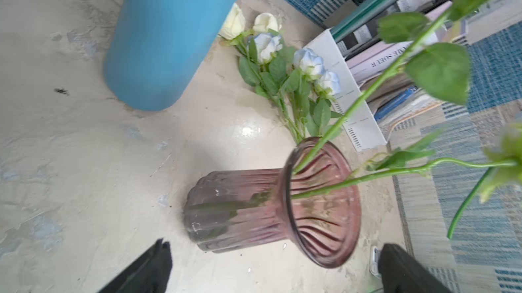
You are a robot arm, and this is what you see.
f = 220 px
[request] Would you say the blue vase at (174, 10) is less than 30 cm from the gripper's fingertips?
[reply] yes
